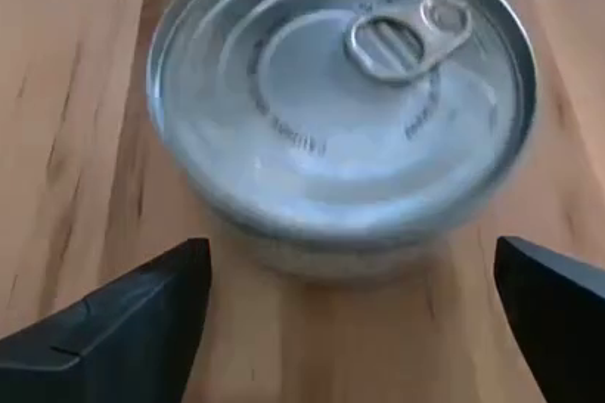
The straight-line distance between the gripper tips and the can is 1.5 inches.
